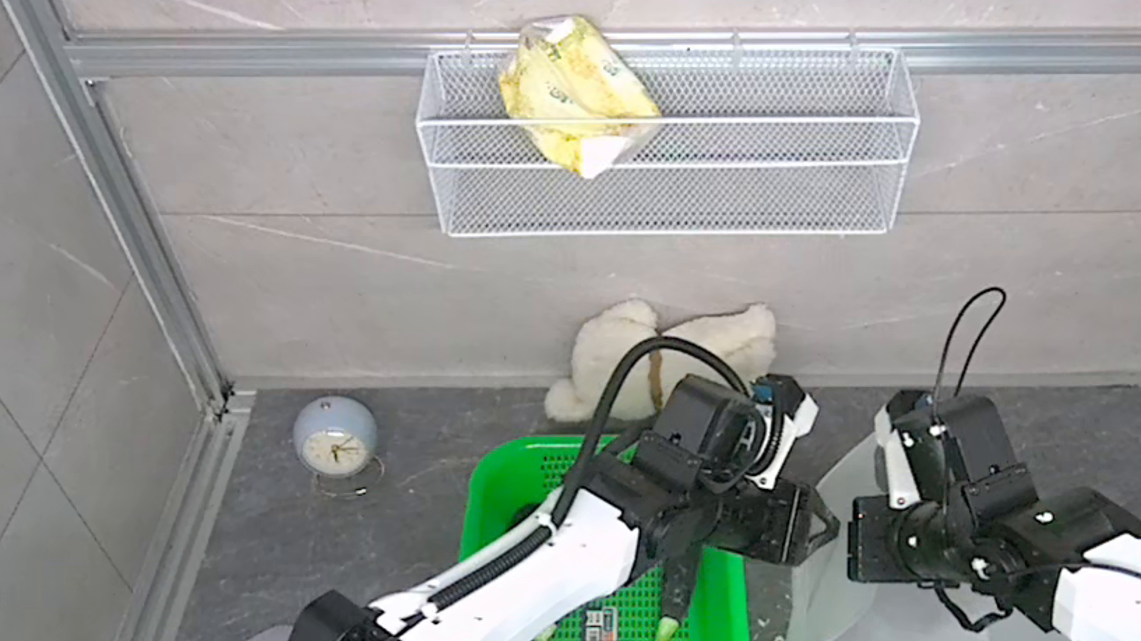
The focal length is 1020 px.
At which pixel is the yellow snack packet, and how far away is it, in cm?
(564, 78), 88.0 cm
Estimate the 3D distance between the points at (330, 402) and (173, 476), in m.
0.275
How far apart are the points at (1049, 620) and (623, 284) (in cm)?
69.1
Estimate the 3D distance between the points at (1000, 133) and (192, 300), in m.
0.900
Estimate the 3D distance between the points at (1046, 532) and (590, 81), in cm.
55.5
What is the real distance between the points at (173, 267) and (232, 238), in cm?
7.8
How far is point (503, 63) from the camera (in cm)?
87.5
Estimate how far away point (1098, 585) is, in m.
0.563
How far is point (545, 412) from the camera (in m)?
1.191
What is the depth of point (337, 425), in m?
1.087
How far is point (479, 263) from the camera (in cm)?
114.0
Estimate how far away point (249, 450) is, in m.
1.172
